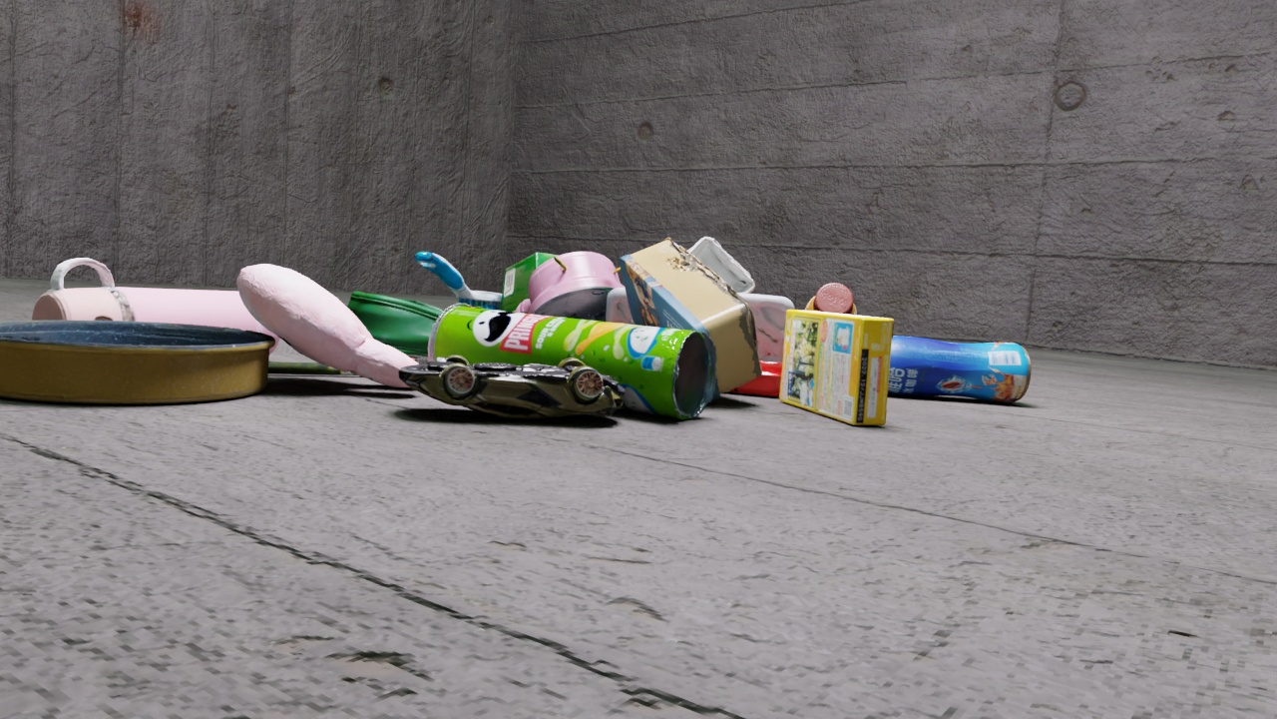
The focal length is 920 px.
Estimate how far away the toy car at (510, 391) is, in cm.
64.5
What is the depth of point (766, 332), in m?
0.889
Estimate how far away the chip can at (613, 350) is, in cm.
74.2
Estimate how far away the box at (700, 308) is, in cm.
84.2
